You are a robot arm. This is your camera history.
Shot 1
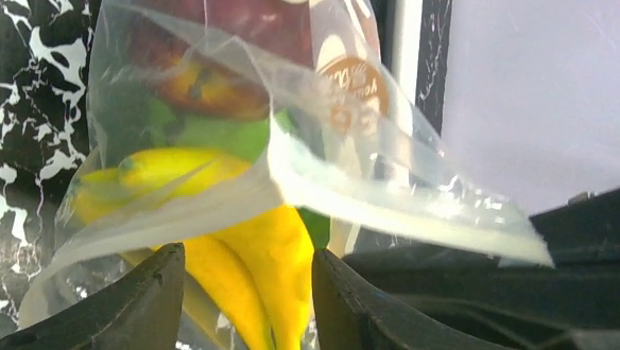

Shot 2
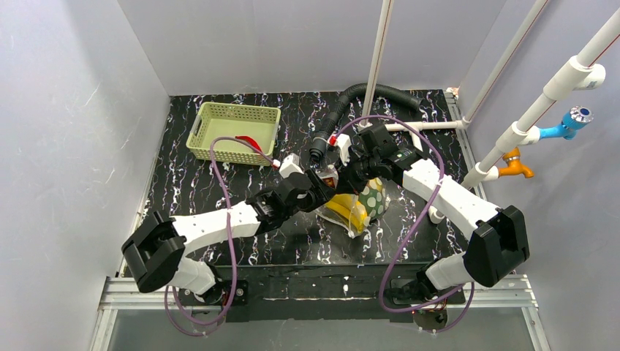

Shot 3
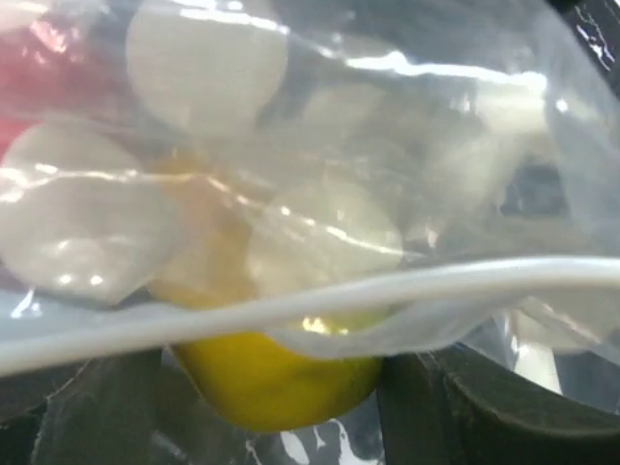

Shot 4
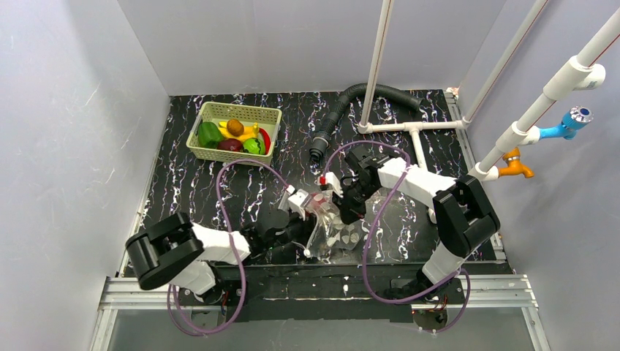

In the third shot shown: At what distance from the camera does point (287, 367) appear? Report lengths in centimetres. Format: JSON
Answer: {"estimate_cm": 11.4}
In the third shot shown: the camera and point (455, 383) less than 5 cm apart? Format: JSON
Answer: {"estimate": false}
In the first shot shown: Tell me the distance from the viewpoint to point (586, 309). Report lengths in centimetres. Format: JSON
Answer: {"estimate_cm": 11.1}
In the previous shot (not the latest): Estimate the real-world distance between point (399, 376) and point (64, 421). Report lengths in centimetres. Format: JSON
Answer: {"estimate_cm": 6.4}
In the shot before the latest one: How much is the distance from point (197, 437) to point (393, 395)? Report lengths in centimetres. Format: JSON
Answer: {"estimate_cm": 8.9}
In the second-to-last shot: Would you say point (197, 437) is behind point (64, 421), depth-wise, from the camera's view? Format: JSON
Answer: {"estimate": true}
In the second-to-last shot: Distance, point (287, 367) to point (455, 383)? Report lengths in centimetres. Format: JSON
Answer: {"estimate_cm": 3.9}
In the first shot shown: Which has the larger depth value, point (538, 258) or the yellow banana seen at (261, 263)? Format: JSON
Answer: {"estimate": "yellow banana seen at (261, 263)"}
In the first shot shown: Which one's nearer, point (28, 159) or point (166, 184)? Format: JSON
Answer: {"estimate": "point (166, 184)"}
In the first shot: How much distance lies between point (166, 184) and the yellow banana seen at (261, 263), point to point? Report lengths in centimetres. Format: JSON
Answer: {"estimate_cm": 9.7}
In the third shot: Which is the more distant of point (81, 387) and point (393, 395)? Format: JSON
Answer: {"estimate": "point (393, 395)"}
